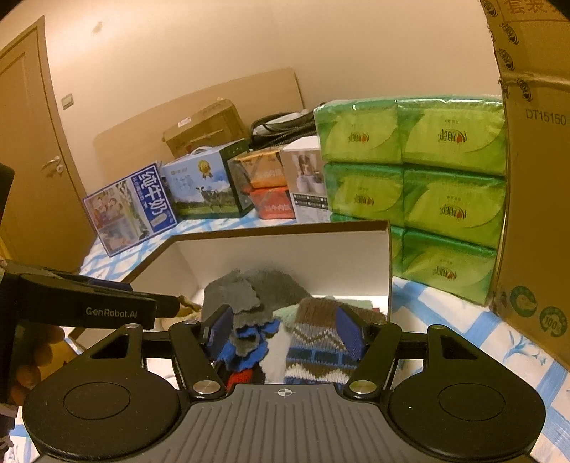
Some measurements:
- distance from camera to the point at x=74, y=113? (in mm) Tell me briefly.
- Approximately 1138 mm.
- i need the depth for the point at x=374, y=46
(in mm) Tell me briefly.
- Somewhere near 822 mm.
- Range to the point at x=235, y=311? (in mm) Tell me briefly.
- Estimated at 323 mm.
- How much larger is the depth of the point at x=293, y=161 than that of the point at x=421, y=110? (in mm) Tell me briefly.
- Just about 238 mm.
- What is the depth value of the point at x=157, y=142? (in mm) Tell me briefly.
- It's roughly 1378 mm from the lens.
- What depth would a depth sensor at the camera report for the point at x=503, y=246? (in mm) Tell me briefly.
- The depth is 221 mm.
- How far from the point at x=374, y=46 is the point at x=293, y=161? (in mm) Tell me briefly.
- It's about 827 mm.
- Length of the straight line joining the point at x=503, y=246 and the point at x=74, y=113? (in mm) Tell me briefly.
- Around 2016 mm.
